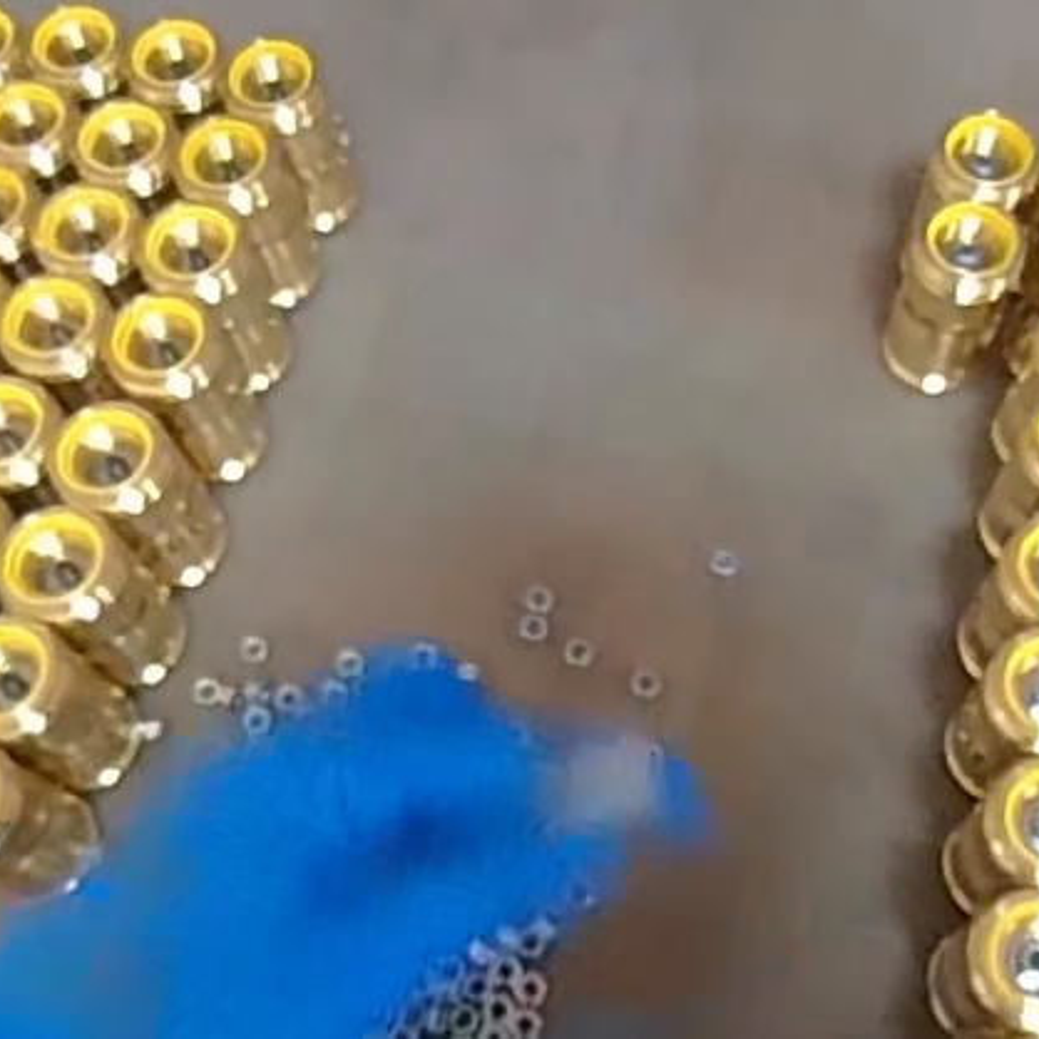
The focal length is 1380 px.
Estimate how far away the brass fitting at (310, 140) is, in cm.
44.9
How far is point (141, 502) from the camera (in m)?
0.386
